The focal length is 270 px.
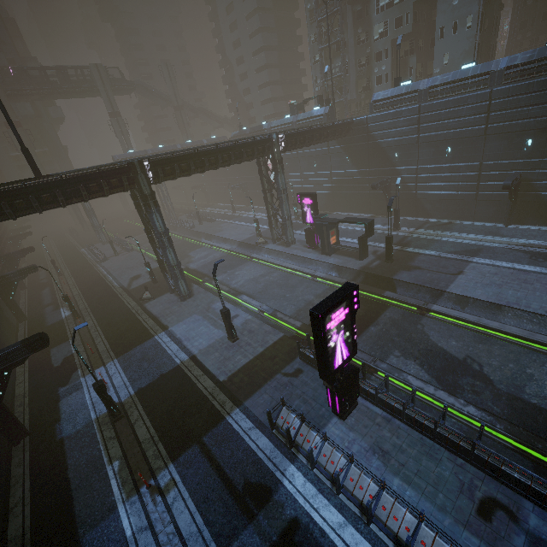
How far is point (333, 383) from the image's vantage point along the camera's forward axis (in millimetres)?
10742

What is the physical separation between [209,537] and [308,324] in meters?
13.1

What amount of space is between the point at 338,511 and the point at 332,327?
614cm

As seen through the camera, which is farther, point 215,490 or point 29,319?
point 29,319

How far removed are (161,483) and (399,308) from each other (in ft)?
57.4

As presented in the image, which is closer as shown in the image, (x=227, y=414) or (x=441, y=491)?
(x=441, y=491)

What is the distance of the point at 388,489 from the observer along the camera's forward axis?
28.8ft

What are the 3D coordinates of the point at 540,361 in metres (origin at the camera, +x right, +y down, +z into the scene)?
(13.84, 4.54, 14.17)

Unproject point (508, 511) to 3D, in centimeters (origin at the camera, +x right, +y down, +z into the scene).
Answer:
(734, 742, 852)

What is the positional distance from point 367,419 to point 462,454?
346 cm

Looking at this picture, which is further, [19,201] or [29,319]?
[29,319]

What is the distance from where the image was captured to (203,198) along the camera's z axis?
72.0 m

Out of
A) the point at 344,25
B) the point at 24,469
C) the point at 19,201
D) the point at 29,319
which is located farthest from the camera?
the point at 344,25

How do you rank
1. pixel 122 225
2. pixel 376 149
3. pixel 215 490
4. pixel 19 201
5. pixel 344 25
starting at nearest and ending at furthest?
pixel 215 490, pixel 19 201, pixel 376 149, pixel 344 25, pixel 122 225

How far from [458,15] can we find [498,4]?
7777 millimetres

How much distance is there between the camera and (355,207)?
128 feet

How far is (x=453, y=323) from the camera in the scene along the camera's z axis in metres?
17.5

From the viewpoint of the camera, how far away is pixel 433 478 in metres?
9.65

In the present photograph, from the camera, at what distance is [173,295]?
2644 centimetres

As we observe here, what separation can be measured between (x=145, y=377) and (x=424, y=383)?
15.7 m

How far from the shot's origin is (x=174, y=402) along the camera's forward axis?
14781 millimetres

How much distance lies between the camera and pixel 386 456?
10.5 m

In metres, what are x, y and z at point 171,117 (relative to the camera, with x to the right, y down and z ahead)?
(-27.70, -42.31, 74.19)
